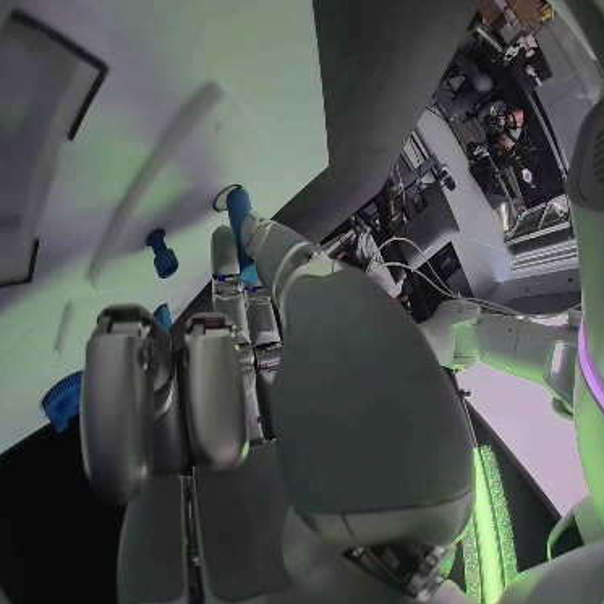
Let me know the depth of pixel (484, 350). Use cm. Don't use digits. Thirty-five centimetres.
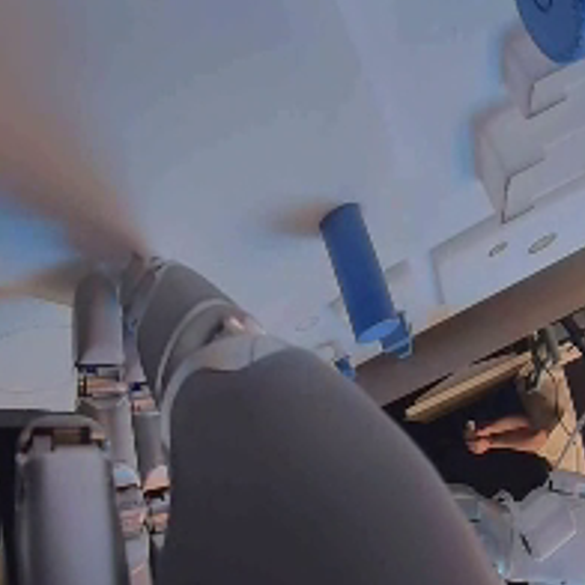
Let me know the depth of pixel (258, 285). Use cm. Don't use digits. Eighteen centimetres.
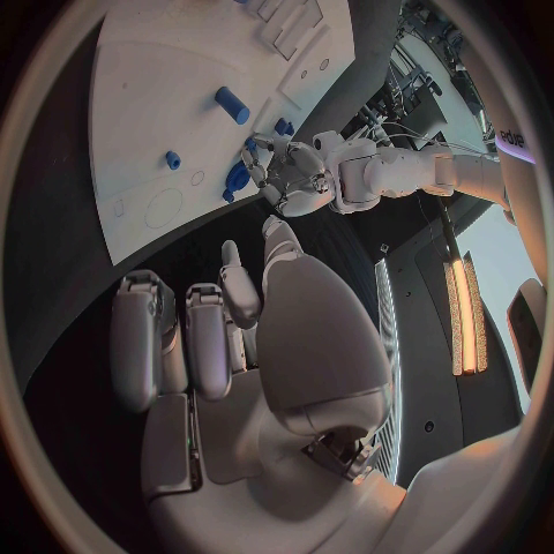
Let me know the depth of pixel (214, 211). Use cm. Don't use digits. Thirty-five centimetres.
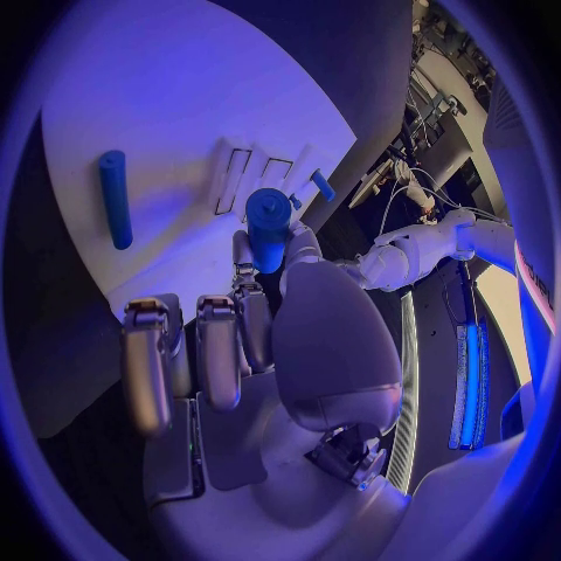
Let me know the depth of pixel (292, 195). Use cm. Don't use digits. Twenty-three centimetres.
